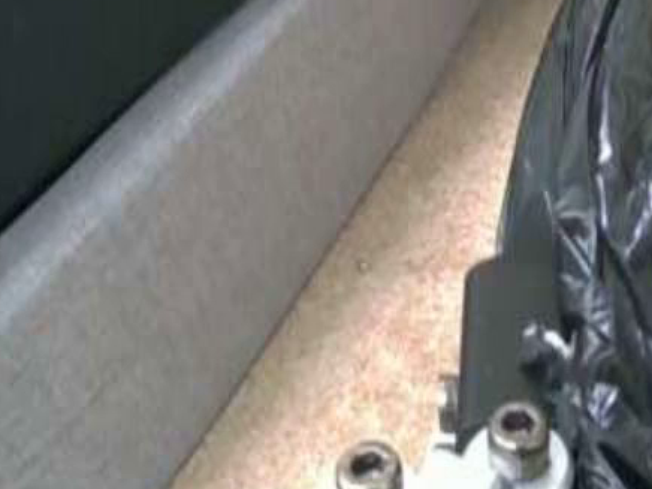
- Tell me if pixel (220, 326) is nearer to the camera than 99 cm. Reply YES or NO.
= YES
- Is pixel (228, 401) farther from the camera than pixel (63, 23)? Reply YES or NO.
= YES
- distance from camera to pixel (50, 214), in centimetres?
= 48
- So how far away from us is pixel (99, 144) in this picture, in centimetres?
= 50
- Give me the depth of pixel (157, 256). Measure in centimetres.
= 52
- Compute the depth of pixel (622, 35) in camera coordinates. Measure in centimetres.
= 12
